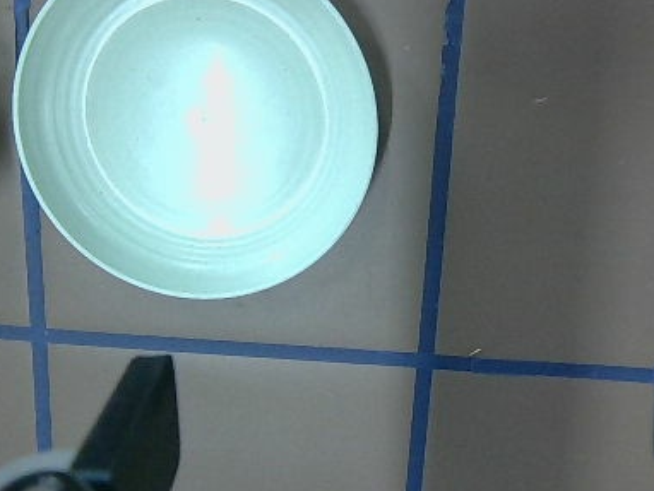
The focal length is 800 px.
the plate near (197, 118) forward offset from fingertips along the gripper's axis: 29.2 cm
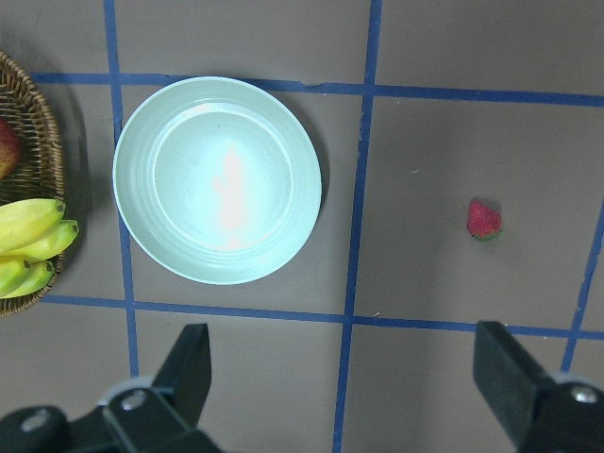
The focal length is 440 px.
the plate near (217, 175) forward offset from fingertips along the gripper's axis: 28.0 cm
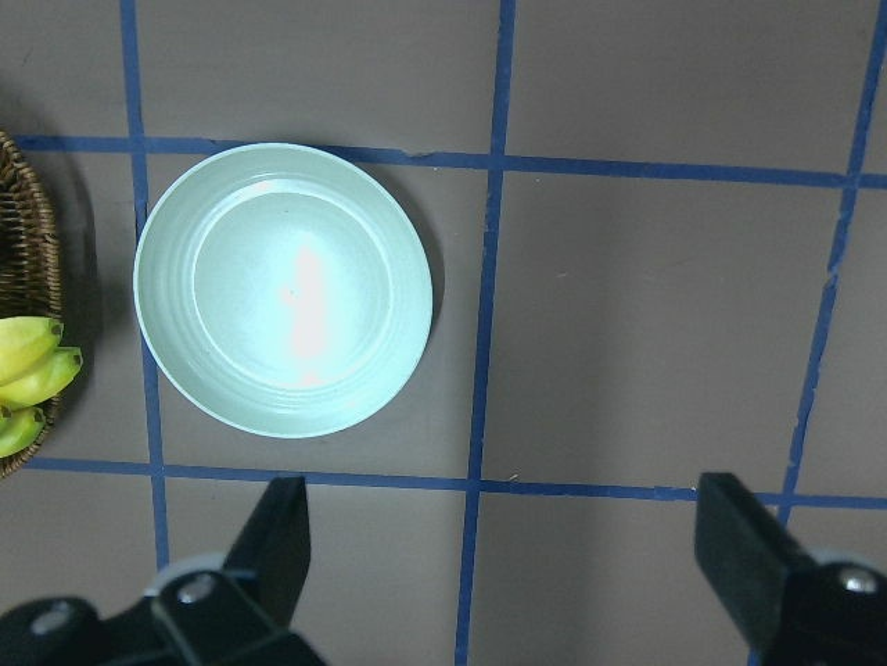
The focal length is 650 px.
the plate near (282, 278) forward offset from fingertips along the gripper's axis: 29.0 cm
